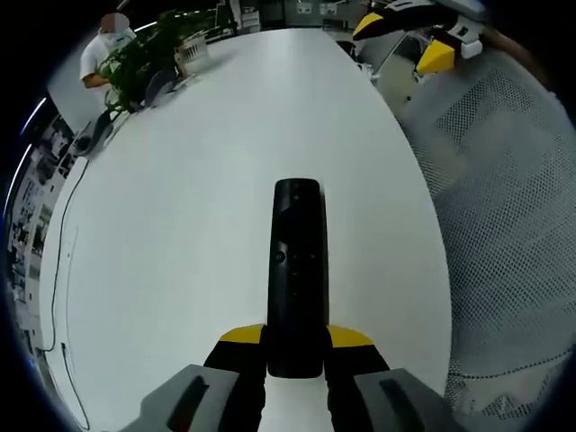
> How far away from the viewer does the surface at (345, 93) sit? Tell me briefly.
24 centimeters or so.
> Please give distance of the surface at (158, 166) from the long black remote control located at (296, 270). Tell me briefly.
Roughly 24 centimeters.
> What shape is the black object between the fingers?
It is a long, narrow bar with rounded corners.
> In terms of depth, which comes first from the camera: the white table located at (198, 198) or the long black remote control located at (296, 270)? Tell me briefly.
Pretty sure it's the long black remote control.
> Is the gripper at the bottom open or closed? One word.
Closed
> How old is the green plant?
The photo can't show how old the plant is.
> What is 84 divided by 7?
It's 12
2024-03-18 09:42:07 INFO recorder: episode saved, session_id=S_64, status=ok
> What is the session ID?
The session ID is S_64.
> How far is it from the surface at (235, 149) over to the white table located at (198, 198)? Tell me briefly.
Just about 7 centimeters.
